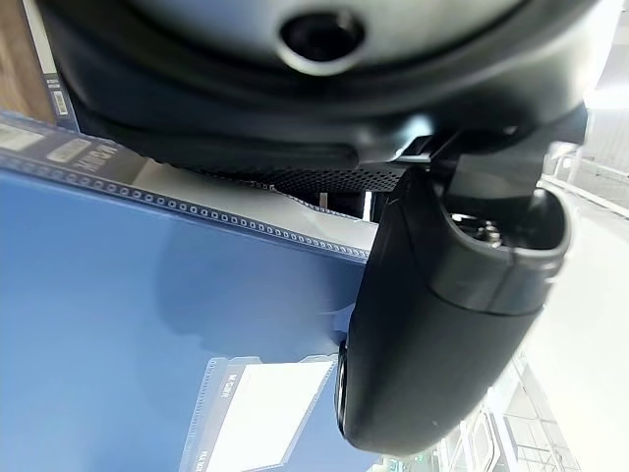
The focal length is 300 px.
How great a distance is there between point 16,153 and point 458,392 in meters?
0.128

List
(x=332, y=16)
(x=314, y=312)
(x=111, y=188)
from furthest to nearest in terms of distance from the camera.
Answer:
(x=314, y=312) → (x=111, y=188) → (x=332, y=16)

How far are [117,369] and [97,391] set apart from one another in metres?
0.015

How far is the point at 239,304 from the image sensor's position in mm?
101

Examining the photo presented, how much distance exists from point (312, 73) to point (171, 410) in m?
0.137

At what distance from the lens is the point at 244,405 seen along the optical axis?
132 millimetres

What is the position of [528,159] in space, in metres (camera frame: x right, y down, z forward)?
(0.038, -0.016, 0.057)

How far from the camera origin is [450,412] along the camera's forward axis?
0.079 meters

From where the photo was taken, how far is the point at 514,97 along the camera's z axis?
0.159ft

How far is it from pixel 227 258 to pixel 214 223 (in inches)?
0.46

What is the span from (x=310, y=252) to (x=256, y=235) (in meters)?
0.017

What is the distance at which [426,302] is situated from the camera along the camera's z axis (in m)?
0.061

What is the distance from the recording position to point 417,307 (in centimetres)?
6.2

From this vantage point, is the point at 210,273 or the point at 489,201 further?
the point at 210,273

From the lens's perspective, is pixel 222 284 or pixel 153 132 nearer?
pixel 153 132

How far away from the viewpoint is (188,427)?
13.2 cm

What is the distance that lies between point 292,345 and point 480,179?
88 millimetres

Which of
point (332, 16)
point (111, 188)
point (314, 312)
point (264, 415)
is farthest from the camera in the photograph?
point (264, 415)

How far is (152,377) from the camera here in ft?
0.370

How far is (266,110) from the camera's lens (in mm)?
51

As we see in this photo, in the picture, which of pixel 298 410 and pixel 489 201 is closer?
pixel 489 201

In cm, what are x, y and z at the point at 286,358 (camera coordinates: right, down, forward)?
(-1.7, 4.4, 11.9)

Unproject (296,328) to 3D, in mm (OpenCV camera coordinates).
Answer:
(-12, 30, 111)
